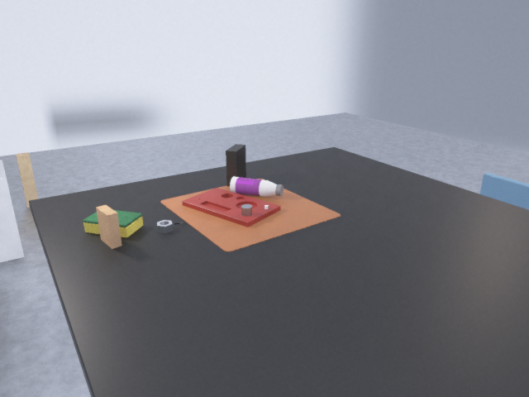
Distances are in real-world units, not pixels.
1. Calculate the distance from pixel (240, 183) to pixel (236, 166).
73 millimeters.
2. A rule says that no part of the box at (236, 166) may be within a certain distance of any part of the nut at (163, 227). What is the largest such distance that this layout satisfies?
293 millimeters.
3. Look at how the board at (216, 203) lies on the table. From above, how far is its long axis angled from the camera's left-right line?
38°.
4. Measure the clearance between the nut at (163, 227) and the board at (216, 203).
104 millimeters.
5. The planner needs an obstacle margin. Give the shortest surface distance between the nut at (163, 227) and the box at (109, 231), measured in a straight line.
88 millimeters.
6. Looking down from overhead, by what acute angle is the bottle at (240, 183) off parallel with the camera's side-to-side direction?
20°.
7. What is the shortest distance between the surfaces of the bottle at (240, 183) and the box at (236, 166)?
18 millimeters.
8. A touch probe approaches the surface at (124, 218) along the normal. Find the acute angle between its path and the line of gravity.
0°.
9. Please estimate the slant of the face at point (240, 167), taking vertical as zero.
0°.
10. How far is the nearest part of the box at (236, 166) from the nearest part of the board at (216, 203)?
50 millimeters.
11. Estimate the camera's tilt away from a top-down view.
69°.
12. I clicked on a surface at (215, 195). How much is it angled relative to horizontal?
0°.
